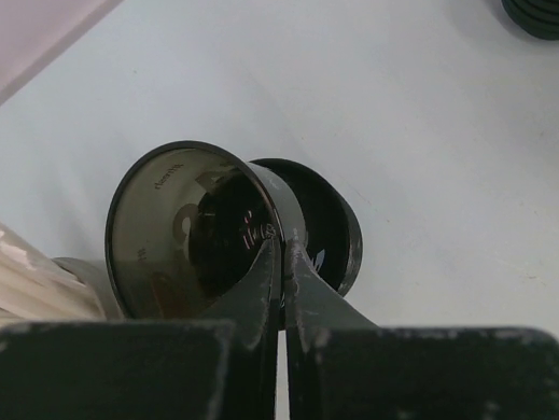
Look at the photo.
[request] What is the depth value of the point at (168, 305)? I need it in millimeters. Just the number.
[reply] 201
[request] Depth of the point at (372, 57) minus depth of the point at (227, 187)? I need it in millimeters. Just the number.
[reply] 130
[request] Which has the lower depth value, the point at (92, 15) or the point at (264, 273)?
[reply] point at (264, 273)
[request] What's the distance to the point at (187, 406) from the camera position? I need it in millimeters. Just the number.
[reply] 31
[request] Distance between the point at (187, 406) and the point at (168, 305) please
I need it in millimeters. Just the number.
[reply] 178
